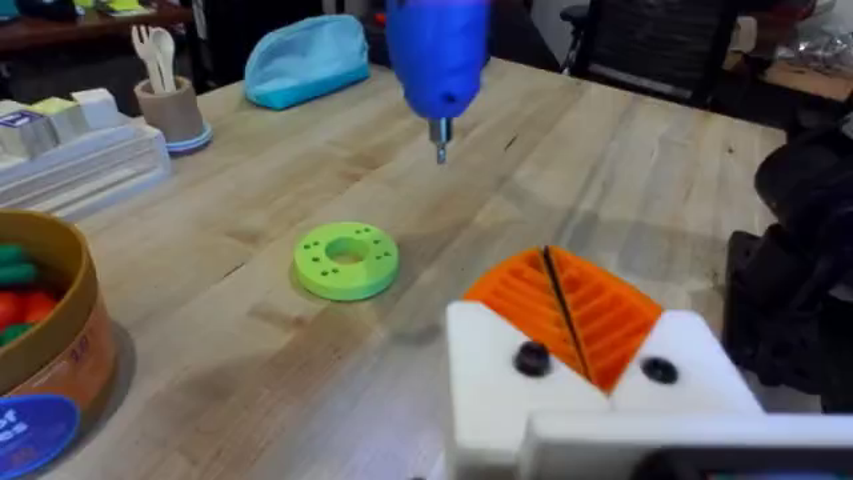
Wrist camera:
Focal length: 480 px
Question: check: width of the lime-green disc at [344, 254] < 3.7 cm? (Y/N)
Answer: N

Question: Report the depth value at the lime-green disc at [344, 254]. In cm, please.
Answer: Seen from the camera, the lime-green disc at [344, 254] lies at a depth of 43.5 cm.

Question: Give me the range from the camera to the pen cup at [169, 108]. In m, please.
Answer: From the lens, the pen cup at [169, 108] is about 0.526 m away.

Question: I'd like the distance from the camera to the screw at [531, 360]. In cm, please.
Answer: From the lens, the screw at [531, 360] is about 11.1 cm away.

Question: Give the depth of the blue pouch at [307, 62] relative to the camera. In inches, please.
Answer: Relative to the camera, the blue pouch at [307, 62] sits at a depth of 27.2 in.

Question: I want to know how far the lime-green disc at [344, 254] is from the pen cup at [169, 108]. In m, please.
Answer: Measured in 3D, the distance from the lime-green disc at [344, 254] to the pen cup at [169, 108] is 0.273 m.

